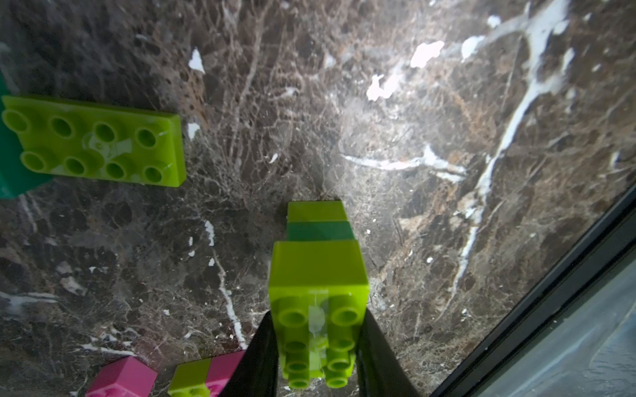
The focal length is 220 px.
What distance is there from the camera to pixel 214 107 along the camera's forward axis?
104 mm

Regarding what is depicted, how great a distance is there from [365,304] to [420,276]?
114 millimetres

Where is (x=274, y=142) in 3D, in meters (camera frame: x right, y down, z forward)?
(-0.019, -0.024, 0.113)

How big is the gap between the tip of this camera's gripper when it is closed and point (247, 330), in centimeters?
11.3

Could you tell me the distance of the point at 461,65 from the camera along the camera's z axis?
10.2cm

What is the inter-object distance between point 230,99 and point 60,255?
0.14 m

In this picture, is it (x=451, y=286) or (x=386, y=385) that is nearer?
(x=386, y=385)

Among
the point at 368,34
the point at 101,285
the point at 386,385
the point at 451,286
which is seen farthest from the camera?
the point at 451,286

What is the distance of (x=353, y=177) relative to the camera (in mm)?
125

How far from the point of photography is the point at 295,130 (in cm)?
11.1

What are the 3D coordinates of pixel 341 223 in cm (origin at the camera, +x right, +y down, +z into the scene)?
(1.4, 1.4, 10.9)

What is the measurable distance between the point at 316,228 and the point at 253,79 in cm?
6.9

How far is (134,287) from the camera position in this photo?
0.496ft

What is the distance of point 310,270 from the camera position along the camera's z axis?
7.3cm

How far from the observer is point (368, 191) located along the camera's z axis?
0.13 m

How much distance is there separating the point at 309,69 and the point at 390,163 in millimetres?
61

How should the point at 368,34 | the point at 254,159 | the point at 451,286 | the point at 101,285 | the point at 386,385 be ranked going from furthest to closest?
the point at 451,286 → the point at 101,285 → the point at 254,159 → the point at 368,34 → the point at 386,385

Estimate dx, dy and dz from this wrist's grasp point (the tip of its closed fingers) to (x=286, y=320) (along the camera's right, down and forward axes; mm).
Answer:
(-9, -12, -23)

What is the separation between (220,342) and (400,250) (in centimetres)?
16.1

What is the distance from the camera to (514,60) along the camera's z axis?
103 mm

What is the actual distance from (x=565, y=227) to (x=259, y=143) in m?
0.21

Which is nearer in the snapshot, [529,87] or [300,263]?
[300,263]

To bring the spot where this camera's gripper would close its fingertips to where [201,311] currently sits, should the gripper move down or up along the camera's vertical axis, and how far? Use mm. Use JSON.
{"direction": "down", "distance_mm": 32}

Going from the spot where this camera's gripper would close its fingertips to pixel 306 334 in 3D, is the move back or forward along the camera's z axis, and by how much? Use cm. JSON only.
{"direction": "back", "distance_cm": 1.8}

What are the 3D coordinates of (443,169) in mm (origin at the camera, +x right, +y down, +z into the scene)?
(74, -12, 126)

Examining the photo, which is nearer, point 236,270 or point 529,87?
point 529,87

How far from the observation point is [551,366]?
22.5cm
